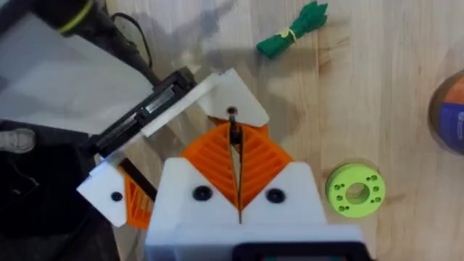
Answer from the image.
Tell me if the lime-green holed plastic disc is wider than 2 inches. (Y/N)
Y
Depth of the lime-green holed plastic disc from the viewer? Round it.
The distance from the camera to the lime-green holed plastic disc is 16 inches.
